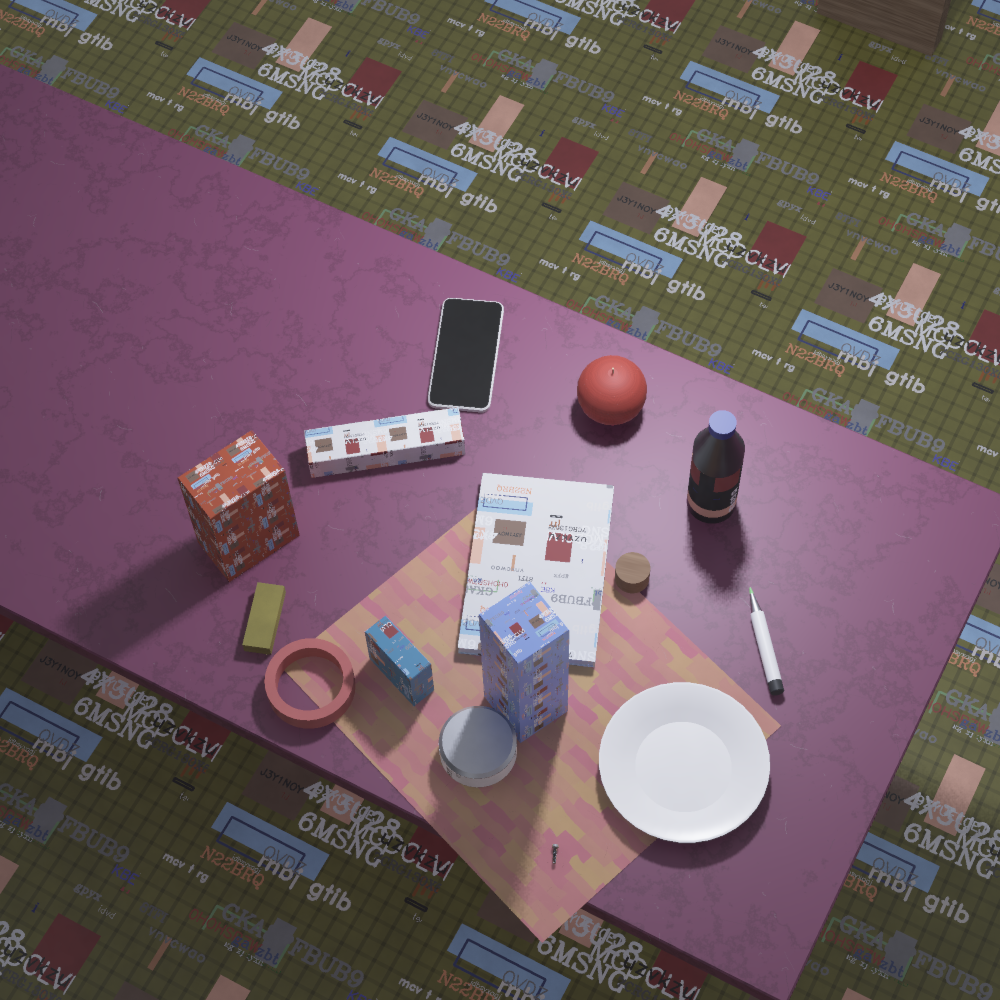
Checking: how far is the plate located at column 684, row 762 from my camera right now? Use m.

That's 2.3 m.

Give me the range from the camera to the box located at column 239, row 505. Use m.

The depth is 2.3 m.

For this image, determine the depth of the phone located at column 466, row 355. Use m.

Looks like 2.5 m.

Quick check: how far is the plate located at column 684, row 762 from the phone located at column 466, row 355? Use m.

About 0.6 m apart.

